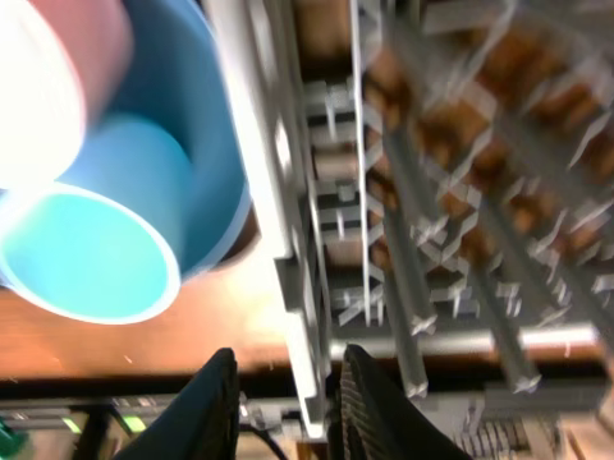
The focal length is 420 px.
Is the gap between the camera and point (457, 23) smaller than 80 mm? No
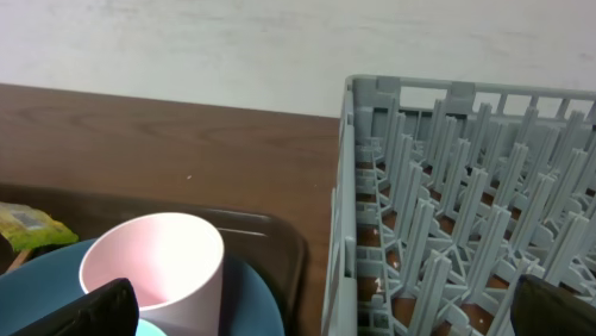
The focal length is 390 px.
Is the gap between the camera and point (125, 159) smaller than 300 mm? No
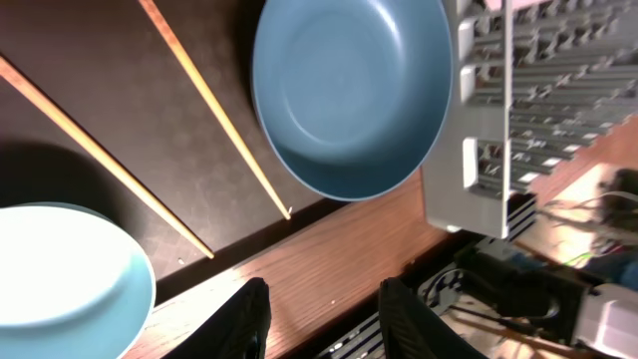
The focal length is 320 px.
Is the gap between the camera and point (607, 98) smaller than 1000 mm? Yes
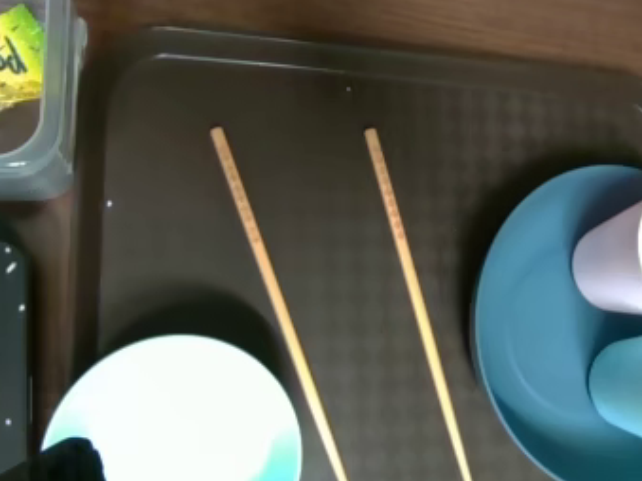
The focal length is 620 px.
Is the gap between the camera and point (27, 256) smaller than 800 mm? Yes
